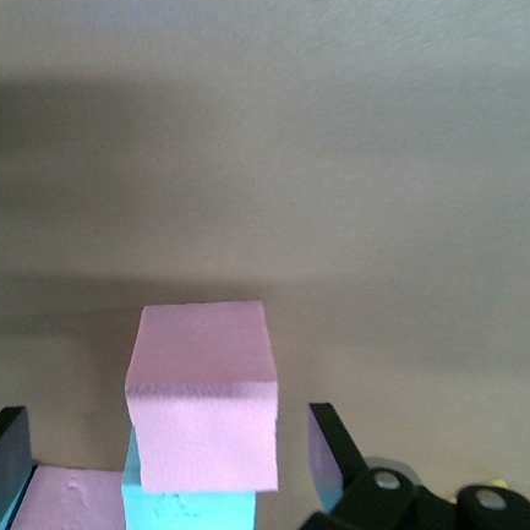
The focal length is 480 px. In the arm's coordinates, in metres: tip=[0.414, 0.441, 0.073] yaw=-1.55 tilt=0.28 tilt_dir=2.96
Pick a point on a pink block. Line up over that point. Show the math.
Pink block: pixel (203, 395)
Spot straight below the gripper: (175, 376)
Offset right in the picture ~ 0.011 m
Offset up in the picture ~ -0.003 m
Picture right, in the arm's axes = (cos(yaw), sin(yaw)) = (cos(-1.55), sin(-1.55)) = (0.021, -1.000)
Picture up, in the arm's axes = (-sin(yaw), cos(yaw)) = (1.000, 0.021)
Move = offset right * picture right + offset up * picture up = 0.011 * (0.021, -1.000) + (-0.003) * (1.000, 0.021) = (-0.003, -0.011) m
New position = tip + move = (0.414, 0.441) + (-0.003, -0.011) = (0.411, 0.430) m
Distance to move = sqrt((-0.003)**2 + (-0.011)**2) = 0.011 m
Lined up to begin with (within 0.02 m)? 0.011 < 0.02, so yes
